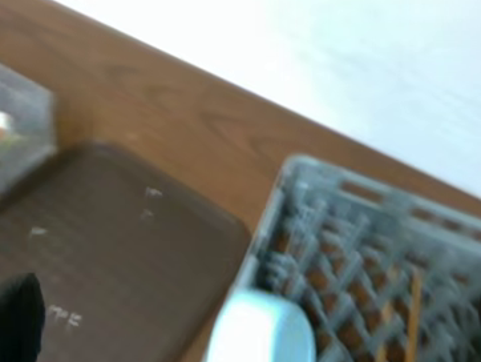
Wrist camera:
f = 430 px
Question: If the gripper moves 4.6 inches in the direction it points, is it still short of the white bowl located at 261,352, or not?
Answer: Yep.

